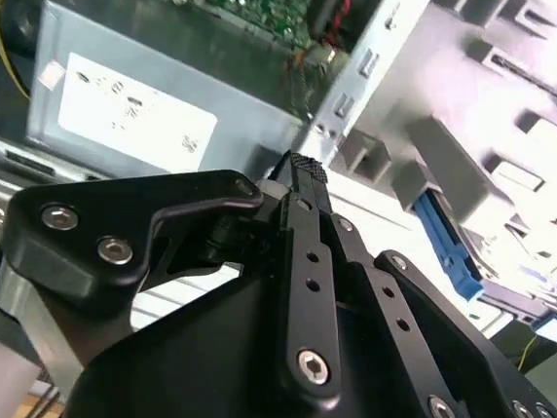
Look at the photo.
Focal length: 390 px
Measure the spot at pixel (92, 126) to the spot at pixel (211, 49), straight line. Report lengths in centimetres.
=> 8.4
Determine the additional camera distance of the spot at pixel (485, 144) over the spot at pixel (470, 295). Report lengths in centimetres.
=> 10.5
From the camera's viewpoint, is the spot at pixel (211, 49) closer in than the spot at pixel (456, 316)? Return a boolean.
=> false
